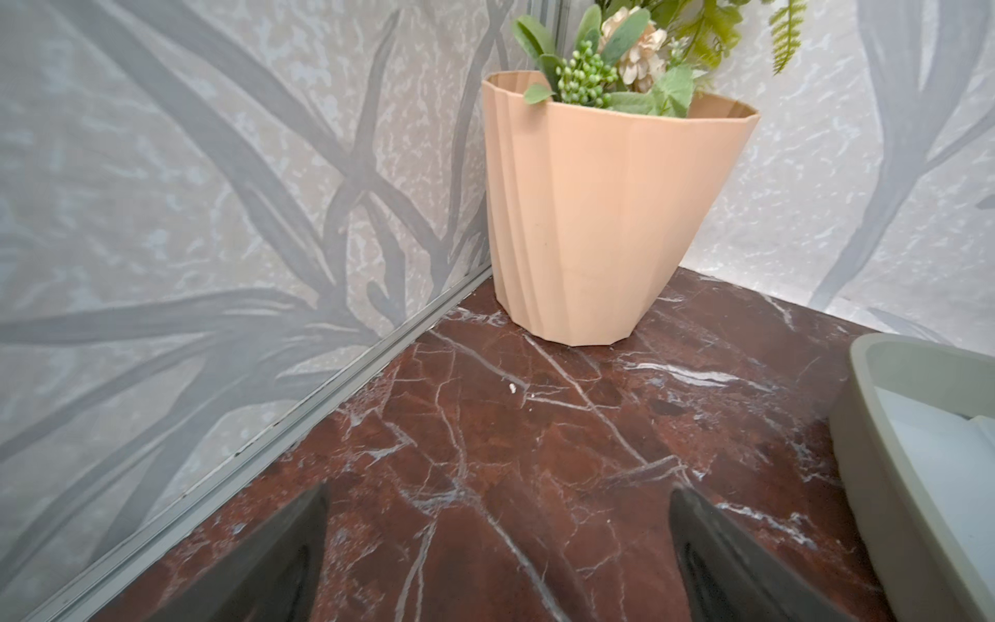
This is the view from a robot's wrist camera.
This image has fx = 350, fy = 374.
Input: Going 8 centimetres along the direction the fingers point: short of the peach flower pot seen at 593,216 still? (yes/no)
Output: Yes
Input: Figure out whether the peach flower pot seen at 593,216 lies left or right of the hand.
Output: right
